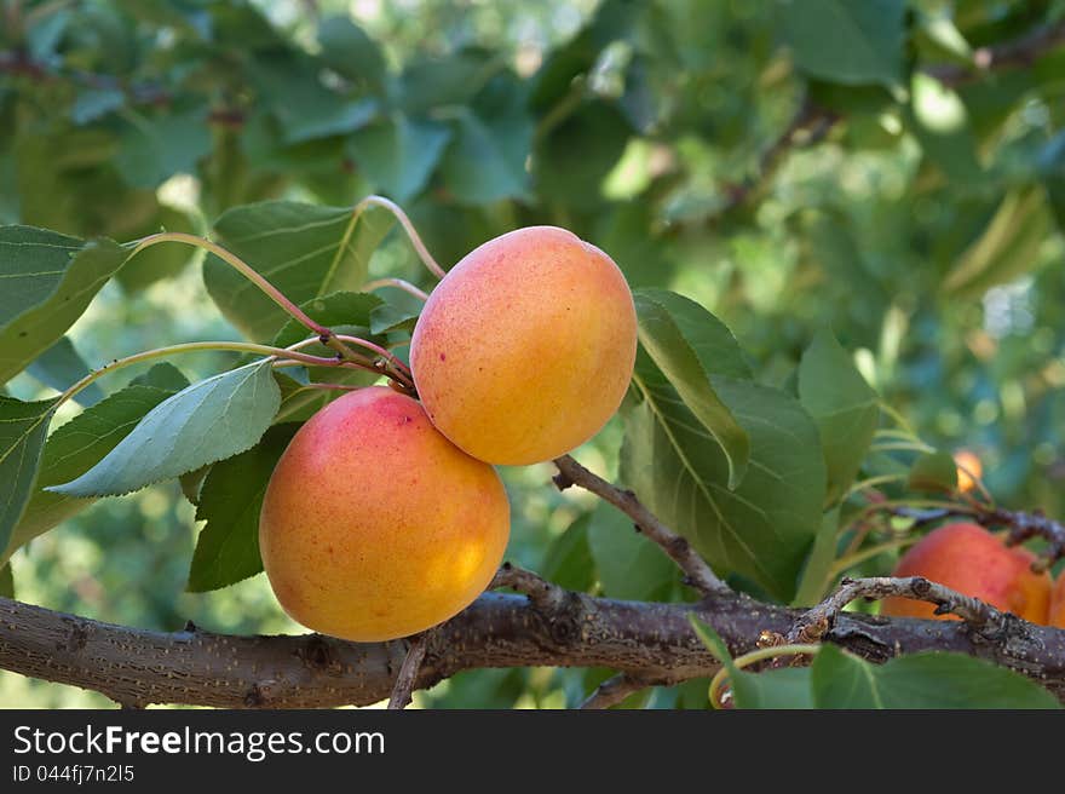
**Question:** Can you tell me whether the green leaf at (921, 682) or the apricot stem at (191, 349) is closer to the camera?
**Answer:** the green leaf

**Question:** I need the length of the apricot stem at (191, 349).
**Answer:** roughly 5.7 cm

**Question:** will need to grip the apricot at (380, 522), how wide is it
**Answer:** roughly 4.7 cm

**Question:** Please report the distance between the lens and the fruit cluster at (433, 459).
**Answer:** roughly 34.8 cm

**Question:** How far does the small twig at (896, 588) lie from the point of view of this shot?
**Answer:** roughly 34.6 cm

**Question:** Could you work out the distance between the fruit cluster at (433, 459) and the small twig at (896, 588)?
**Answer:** roughly 9.4 cm

